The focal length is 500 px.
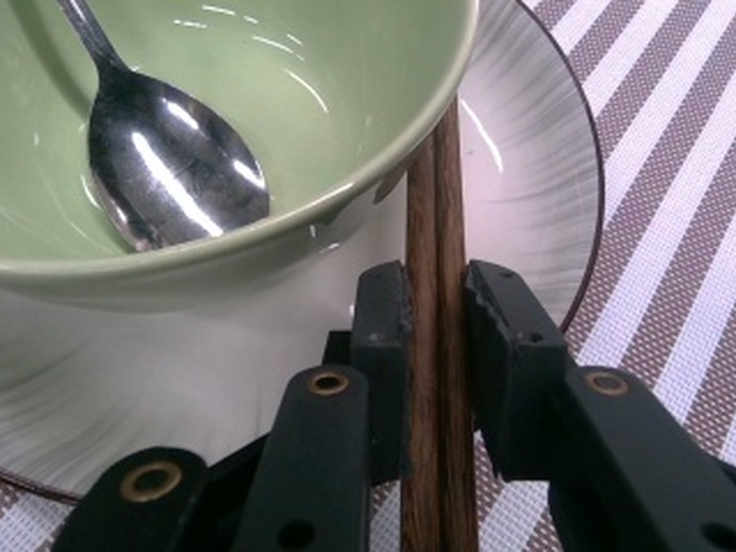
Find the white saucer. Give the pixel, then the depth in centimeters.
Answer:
(532,182), 14.2 centimeters

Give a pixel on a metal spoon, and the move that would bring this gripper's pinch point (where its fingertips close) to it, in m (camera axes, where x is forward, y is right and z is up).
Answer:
(175,162), offset (0.002, -0.057, 0.032)

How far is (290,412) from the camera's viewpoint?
0.204 ft

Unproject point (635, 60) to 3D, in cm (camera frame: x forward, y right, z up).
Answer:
(18.9, 10.5, 8.4)

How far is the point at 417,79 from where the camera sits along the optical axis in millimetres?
103

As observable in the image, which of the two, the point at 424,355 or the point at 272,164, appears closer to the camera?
the point at 424,355

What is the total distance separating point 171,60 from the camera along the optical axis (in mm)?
146

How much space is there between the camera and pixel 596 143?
0.13 m

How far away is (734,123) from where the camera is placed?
0.18 meters

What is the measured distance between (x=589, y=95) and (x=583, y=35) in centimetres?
3.1

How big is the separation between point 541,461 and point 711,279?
0.391 ft

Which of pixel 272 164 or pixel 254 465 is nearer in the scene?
pixel 254 465

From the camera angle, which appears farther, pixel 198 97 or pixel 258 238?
pixel 198 97

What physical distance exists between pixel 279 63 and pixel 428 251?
87 mm

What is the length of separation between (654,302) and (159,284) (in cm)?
14.1

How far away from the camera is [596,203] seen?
0.12m

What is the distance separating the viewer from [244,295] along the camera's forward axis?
0.447 ft

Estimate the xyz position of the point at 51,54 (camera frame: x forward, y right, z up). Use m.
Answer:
(0.133, -0.082, 0.058)

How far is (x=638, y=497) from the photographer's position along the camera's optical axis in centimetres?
4.7
